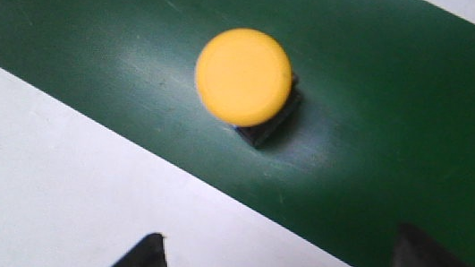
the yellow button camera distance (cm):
16.4
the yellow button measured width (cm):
3.6
